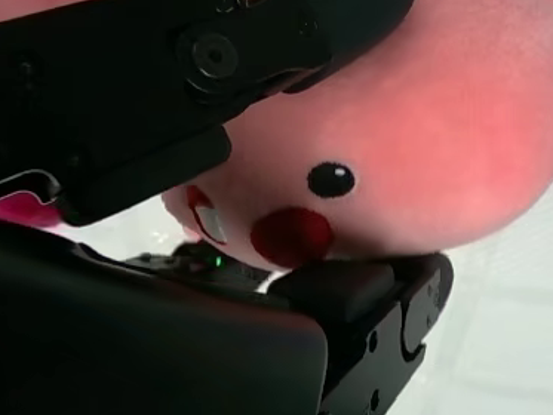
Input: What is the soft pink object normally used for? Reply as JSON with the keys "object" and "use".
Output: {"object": "plush toy", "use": "playing and cuddling"}
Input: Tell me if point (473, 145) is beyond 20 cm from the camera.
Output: no
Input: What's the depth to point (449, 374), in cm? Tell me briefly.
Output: Relative to the camera, point (449, 374) sits at a depth of 34.5 cm.
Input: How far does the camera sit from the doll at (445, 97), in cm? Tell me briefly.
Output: In this image, the depth of the doll at (445, 97) is roughly 11.9 cm.
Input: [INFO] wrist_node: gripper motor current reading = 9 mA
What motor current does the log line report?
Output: 9 mA
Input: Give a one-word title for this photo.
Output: Gripping
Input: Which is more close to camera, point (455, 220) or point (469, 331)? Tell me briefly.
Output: Of point (469, 331) and point (455, 220), the one nearer the lens is point (455, 220).
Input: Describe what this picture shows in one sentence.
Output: A black robotic gripper is closed around a pink plush toy with a black eye, a red cheek and an open mouth, against a pale background.
